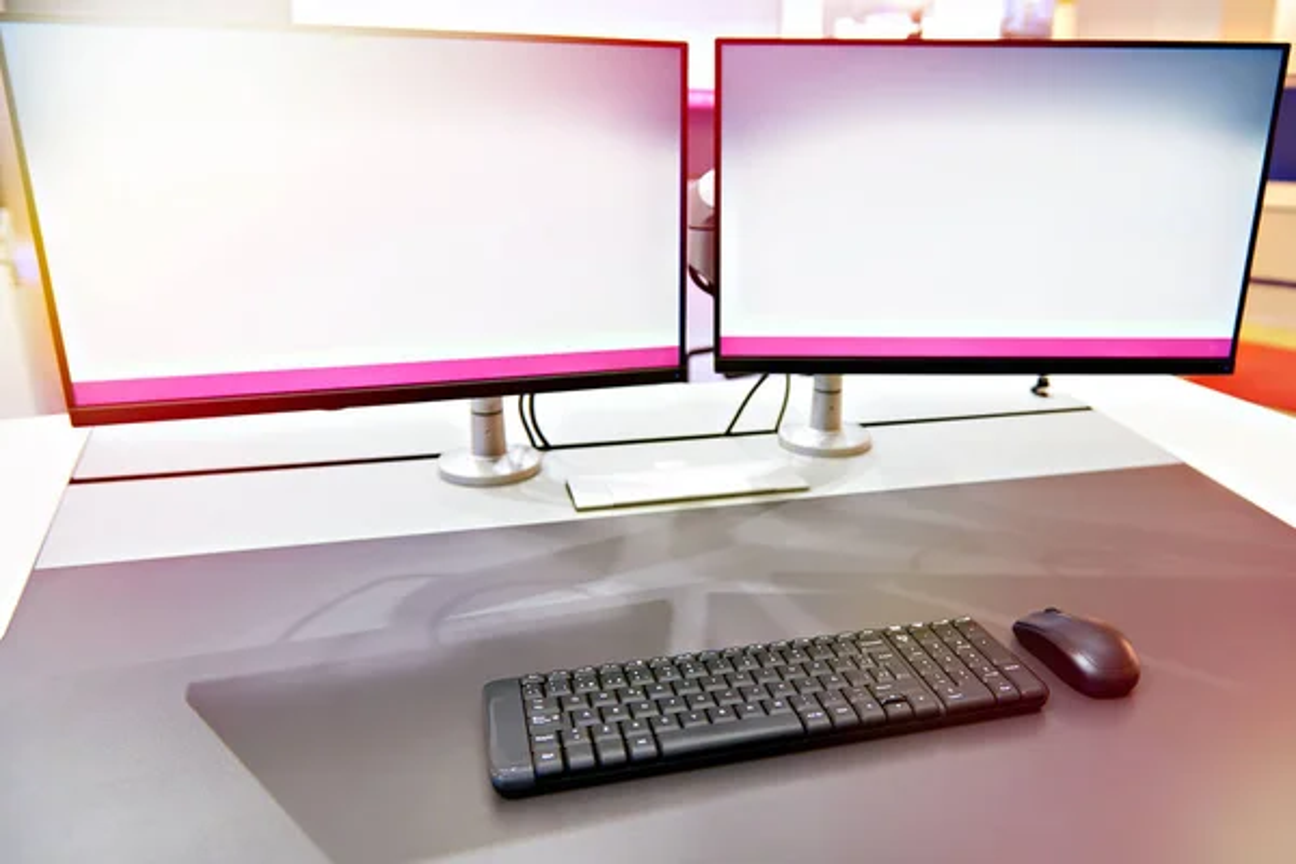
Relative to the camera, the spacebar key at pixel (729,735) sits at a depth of 33.9 in.
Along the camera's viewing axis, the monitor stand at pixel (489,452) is 51.6 in out.
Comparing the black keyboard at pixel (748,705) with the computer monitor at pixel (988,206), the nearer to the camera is the black keyboard.
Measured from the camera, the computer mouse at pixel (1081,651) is 36.9 in away.
